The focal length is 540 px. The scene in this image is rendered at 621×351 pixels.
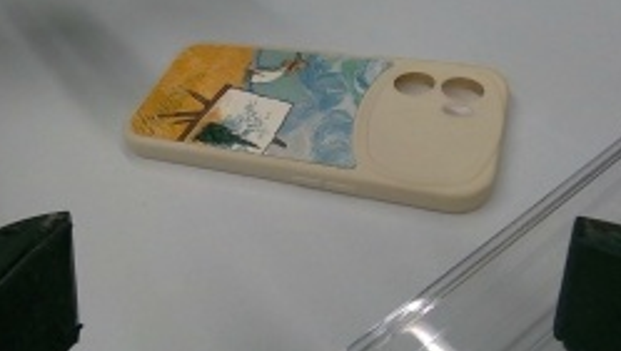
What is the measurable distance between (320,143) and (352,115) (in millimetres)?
21

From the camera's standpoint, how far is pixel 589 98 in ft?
0.790

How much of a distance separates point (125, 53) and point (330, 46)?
12.0cm

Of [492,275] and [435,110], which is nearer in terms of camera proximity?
[492,275]

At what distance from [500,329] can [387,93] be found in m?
0.112

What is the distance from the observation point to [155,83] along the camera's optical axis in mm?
270

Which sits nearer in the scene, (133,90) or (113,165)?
(113,165)

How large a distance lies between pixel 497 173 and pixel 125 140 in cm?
16.9

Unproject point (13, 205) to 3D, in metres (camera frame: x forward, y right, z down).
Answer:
(0.240, -0.139, 0.014)

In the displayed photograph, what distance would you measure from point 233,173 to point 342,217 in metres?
0.055

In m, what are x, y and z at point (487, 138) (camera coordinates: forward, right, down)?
(0.225, 0.070, -0.015)

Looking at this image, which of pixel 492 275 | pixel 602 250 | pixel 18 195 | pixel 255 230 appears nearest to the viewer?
pixel 602 250

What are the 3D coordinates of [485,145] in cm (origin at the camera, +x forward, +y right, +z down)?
(22.3, 6.8, -1.2)

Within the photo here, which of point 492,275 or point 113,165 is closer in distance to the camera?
point 492,275

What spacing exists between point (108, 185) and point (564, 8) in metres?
0.239

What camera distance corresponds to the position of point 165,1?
34.3cm

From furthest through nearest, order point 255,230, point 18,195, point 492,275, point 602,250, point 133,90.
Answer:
point 133,90
point 18,195
point 255,230
point 492,275
point 602,250

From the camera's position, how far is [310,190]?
0.226 m

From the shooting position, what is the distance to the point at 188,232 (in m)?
0.218

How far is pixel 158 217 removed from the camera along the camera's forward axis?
0.226 m

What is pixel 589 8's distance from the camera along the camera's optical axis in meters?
0.282

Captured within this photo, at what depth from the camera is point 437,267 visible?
19.5cm

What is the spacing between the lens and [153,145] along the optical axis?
24.3cm
